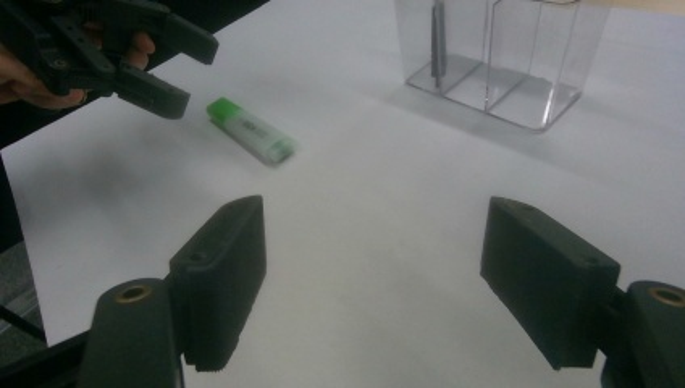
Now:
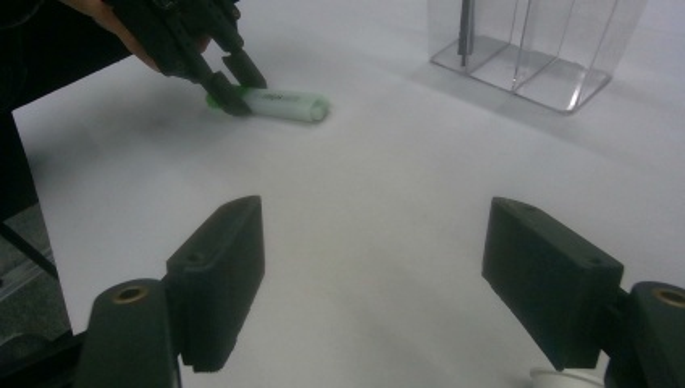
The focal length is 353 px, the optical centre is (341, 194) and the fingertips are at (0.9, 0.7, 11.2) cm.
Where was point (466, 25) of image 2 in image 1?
[436, 46]
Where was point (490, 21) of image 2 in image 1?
[461, 40]
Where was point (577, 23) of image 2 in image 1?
[544, 38]
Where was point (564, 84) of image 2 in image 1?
[536, 102]
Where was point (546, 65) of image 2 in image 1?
[519, 83]
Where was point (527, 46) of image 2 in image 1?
[495, 63]
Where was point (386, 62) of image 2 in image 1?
[363, 85]
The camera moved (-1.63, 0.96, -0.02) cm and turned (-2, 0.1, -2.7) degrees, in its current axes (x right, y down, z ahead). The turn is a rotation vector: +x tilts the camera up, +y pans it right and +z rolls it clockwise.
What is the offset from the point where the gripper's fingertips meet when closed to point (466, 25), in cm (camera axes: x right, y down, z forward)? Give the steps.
Match in image 1: (436, 46)
Lens distortion: small
With the camera's turn undone = (436, 46) rotated by (2, -0.1, 2.7) degrees = (444, 36)
Disparity in x = 444 − 466 = -22 px
Pixels from centre = 444 − 341 = 103 px
Depth = (focal length × move right − pixels from centre × move ahead) / disparity = (353 × (-1.63) − 103 × (-0.02)) / (-22) = (-575.39 − (-2.06)) / (-22) = -573.33 / (-22) = 26.1 cm
Right of the camera ≈ 9.2 cm
Down from the camera ≈ -12.6 cm
Offset = (right, down, depth) − fingertips = (9.2, -12.6, 26.1) − (0.9, 0.7, 11.2) = (8.3, -13.3, 14.9) cm
Between the fingers? no
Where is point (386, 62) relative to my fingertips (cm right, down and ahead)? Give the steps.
Match in image 1: (363, 85)
Lens distortion: small
With the camera's turn undone = (363, 85) rotated by (2, -0.1, 2.7) degrees = (368, 73)
Disparity in x = 368 − 386 = -18 px
Pixels from centre = 368 − 341 = 27 px
Depth = (focal length × move right − pixels from centre × move ahead) / disparity = (353 × (-1.63) − 27 × (-0.02)) / (-18) = (-575.39 − (-0.54)) / (-18) = -574.85 / (-18) = 31.9 cm
Right of the camera = (x − centre x) × depth / focal length = (386 − 341) × 31.9 / 353 = 4.1 cm
Down from the camera = (y − centre y) × depth / focal length = (62 − 194) × 31.9 / 353 = -11.9 cm
Offset = (right, down, depth) − fingertips = (4.1, -11.9, 31.9) − (0.9, 0.7, 11.2) = (3.2, -12.6, 20.7) cm
Between the fingers? no
